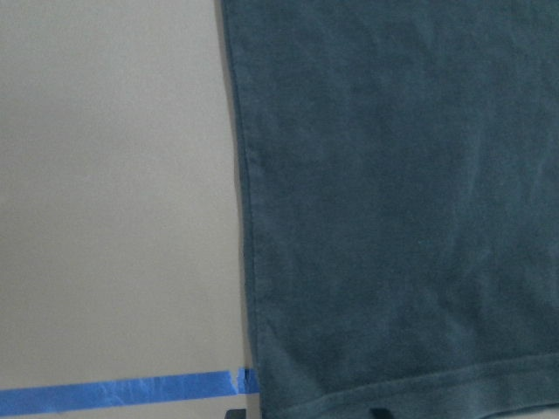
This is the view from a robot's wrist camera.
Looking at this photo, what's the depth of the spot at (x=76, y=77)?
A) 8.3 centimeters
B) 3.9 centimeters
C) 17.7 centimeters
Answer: C
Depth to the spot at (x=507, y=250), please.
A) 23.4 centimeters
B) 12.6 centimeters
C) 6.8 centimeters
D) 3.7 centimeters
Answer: A
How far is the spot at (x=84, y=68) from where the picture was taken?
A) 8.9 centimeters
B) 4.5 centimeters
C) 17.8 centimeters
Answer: C
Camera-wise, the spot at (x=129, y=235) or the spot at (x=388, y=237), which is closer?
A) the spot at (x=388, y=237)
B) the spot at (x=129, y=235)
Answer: B
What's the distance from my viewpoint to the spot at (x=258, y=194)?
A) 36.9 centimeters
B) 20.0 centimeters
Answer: B
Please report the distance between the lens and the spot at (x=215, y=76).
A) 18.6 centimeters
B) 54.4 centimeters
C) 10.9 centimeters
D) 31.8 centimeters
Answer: A
